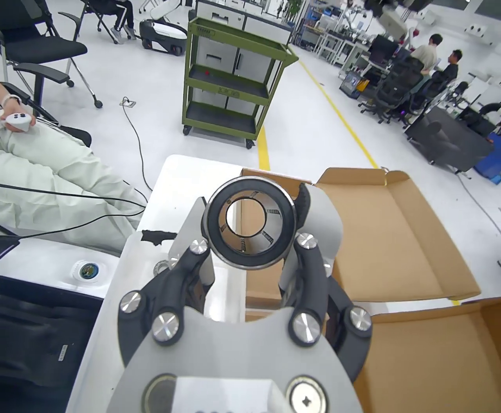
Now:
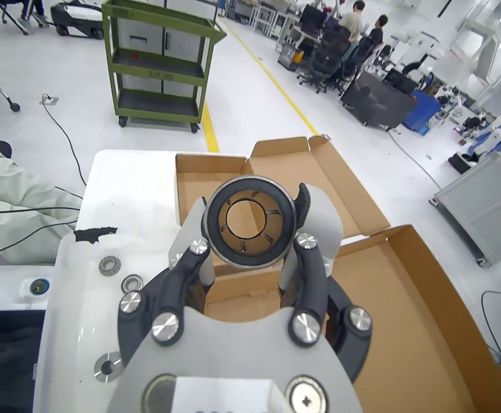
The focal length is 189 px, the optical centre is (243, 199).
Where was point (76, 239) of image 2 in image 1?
[142, 238]
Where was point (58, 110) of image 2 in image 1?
[134, 113]
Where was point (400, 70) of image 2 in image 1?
[477, 110]
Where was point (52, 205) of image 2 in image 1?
[117, 196]
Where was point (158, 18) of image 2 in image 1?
[236, 39]
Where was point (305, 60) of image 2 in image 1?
[369, 88]
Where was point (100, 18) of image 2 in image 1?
[182, 36]
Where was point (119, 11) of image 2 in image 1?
[203, 30]
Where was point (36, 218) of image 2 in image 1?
[101, 205]
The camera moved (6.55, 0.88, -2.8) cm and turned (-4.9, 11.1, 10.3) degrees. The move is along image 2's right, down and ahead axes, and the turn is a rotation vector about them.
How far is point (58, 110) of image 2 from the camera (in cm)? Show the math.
In image 1: (134, 113)
Lens distortion: too large to triangulate
Depth by eye ≈ 139.5 cm
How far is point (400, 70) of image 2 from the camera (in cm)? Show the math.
In image 1: (477, 110)
Lens distortion: too large to triangulate
Depth by eye ≈ 292.9 cm
